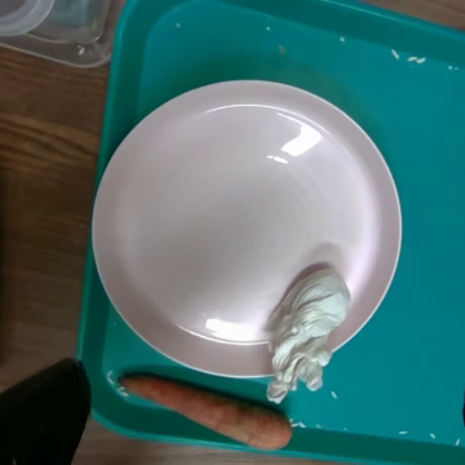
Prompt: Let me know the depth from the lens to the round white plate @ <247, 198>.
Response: Approximately 26.4 centimetres.

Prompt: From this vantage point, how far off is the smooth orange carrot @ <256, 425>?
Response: Approximately 28.8 centimetres.

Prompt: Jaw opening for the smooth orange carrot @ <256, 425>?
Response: Approximately 2.1 centimetres.

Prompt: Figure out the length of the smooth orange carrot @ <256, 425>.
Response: Approximately 12.5 centimetres.

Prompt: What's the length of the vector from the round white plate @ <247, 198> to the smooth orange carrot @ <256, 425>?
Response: Approximately 15.6 centimetres.

